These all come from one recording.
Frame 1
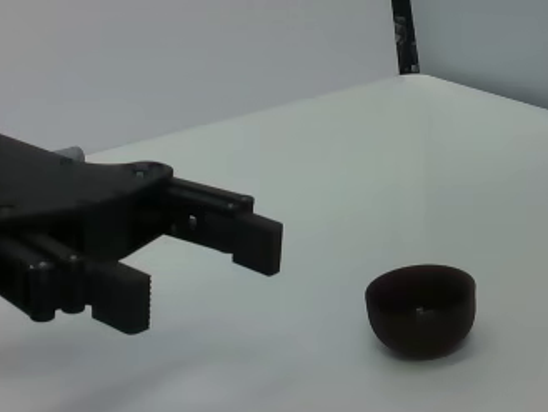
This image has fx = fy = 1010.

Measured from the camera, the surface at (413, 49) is 99.5 cm away.
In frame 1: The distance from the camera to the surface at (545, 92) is 81.1 cm.
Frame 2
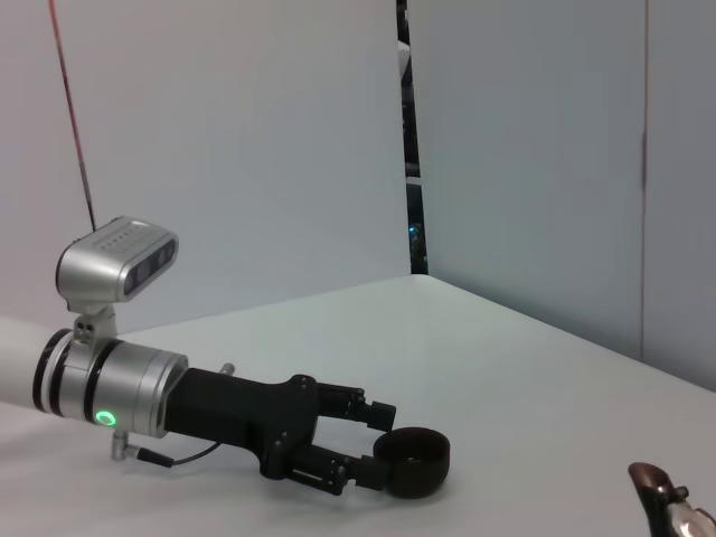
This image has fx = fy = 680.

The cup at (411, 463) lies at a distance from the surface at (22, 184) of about 53.8 cm.
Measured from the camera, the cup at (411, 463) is 42.7 cm away.
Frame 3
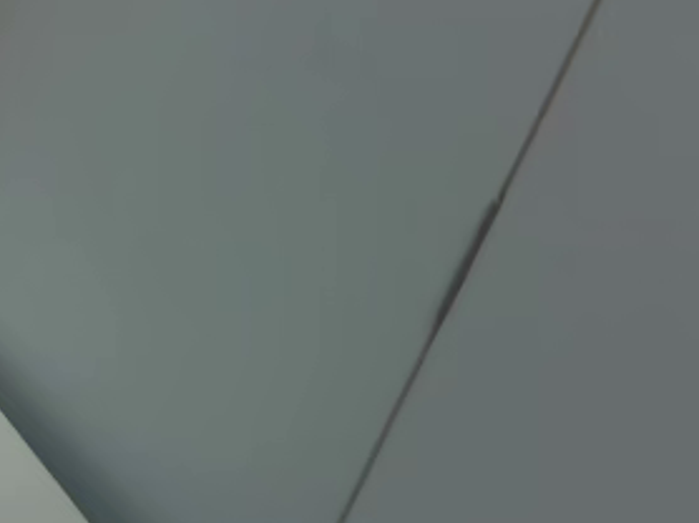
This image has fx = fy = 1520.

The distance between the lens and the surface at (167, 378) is 62.6 cm.
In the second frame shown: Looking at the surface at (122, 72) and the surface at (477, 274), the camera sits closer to the surface at (122, 72).
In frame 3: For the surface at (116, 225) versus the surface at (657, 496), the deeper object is the surface at (116, 225).
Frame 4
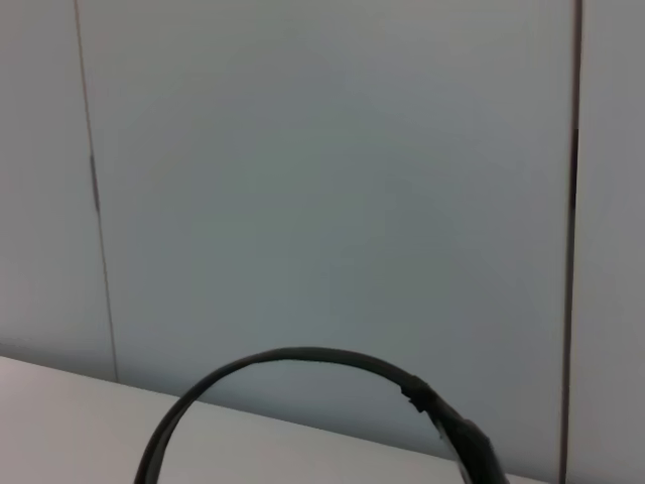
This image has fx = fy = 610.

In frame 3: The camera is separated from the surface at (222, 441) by 59.3 cm.
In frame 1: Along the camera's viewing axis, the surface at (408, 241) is 59.0 cm out.
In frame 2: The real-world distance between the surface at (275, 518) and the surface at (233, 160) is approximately 49.2 cm.
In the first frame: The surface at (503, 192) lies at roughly 63.8 cm from the camera.
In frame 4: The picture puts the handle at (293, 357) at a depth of 47.6 cm.
